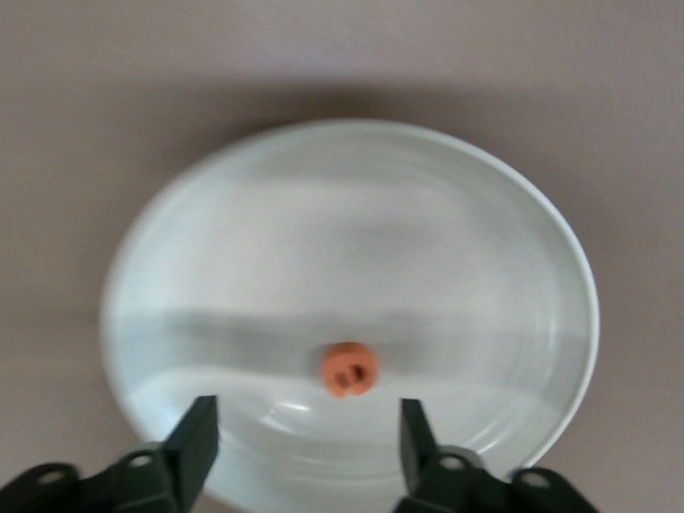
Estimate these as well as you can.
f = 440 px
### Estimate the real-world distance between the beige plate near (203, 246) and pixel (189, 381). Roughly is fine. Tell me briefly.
roughly 3 in

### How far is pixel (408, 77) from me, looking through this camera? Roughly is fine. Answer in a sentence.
I'd say 6 in.

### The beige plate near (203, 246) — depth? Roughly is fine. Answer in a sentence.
The camera is 7 in from the beige plate near (203, 246).

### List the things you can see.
White dish, small orange object, two black gripper fingers, brownish-grey surface

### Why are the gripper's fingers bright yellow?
They aren't yellow; they're black.

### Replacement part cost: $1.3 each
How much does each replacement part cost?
$1.3

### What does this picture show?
A robot gripper's two black fingers reach toward a shiny white dish with a small round orange object in it, on a plain brownish-grey surface.

